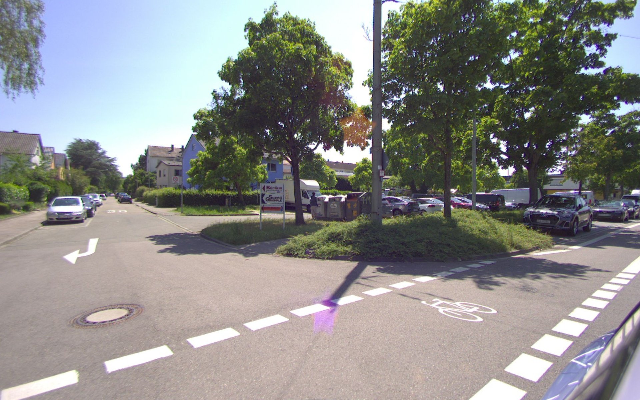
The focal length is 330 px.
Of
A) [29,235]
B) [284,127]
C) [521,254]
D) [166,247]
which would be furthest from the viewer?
[284,127]

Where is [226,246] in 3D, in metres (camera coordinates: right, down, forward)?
(-2.79, 1.50, 10.38)

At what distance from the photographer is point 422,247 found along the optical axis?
840 centimetres

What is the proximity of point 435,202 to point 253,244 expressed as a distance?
17.3 metres

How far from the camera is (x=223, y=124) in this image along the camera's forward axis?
47.6 ft

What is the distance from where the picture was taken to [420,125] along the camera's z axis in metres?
11.1

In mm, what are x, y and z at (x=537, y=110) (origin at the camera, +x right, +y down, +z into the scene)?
(11065, -4113, 16508)

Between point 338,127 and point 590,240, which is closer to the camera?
point 590,240

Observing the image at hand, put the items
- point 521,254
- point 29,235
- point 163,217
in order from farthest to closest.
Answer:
point 163,217 → point 29,235 → point 521,254

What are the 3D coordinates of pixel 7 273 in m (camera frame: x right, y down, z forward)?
(-6.18, 1.50, 6.64)

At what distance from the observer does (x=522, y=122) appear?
19.2 m

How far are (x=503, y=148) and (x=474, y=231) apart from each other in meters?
12.5

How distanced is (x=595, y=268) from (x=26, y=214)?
30.2 meters

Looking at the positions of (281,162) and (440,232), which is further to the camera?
(281,162)

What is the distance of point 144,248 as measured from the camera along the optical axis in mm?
9611

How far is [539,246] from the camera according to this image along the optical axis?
34.1 feet

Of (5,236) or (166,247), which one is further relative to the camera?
(5,236)

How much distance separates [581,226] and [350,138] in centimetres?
1138

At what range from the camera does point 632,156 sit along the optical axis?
2994 cm

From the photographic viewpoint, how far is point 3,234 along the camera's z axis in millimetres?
12543

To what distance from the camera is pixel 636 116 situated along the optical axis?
100 feet

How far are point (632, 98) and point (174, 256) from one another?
20732 mm

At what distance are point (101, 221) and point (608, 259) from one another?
21.7 metres
